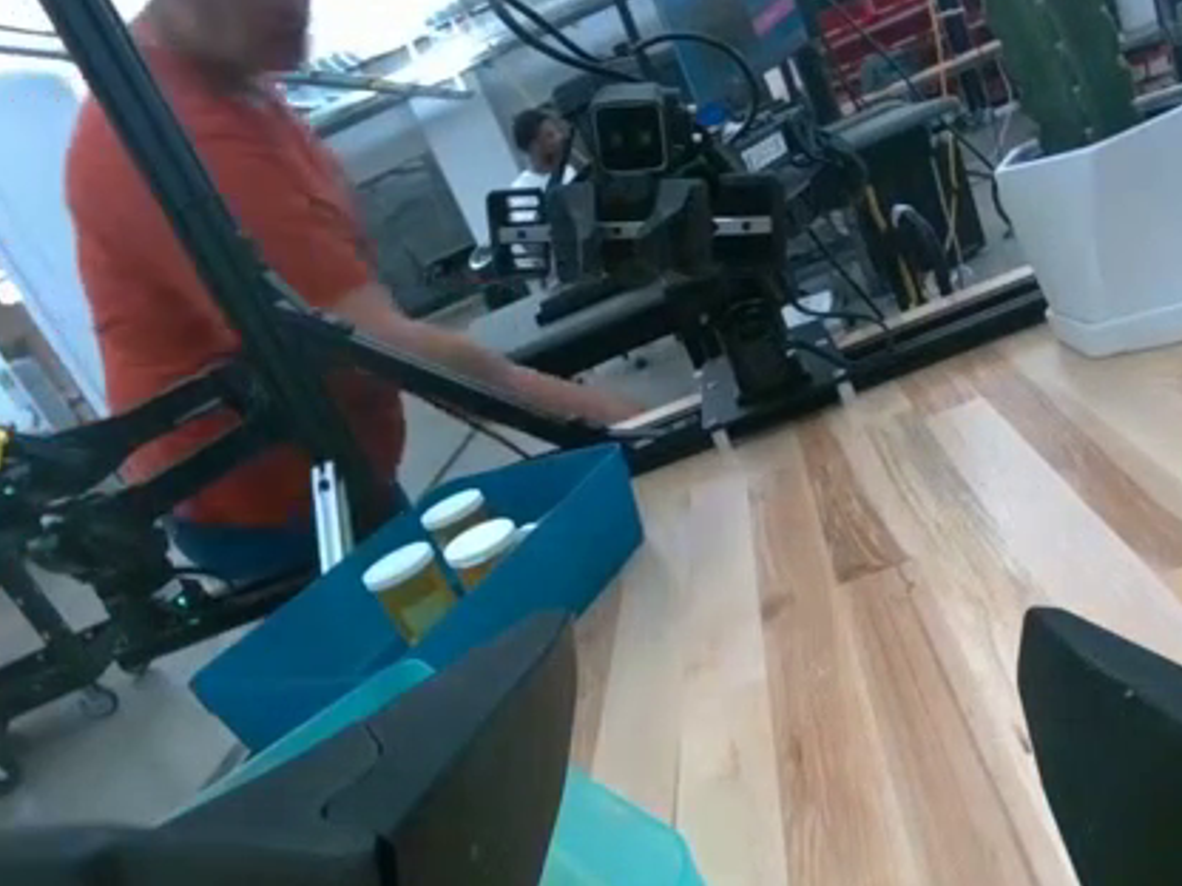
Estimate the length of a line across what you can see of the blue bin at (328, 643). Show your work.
True span ~ 29.2 cm
Edges: (195, 686), (633, 496)
Span in pixels = sqrt((633 - 195)**2 + (686 - 496)**2) = 477 px
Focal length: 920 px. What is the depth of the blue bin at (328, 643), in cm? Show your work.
Distance from the camera = focal length * true span / span in pixels = 920 * 29.2 / 477 = 56.3 cm
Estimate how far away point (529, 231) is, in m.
0.588
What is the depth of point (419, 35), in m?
4.376
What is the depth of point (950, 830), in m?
0.314
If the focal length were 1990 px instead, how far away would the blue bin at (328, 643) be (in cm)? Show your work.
Distance from the camera = focal length * true span / span in pixels = 1990 * 29.2 / 477 = 121.8 cm
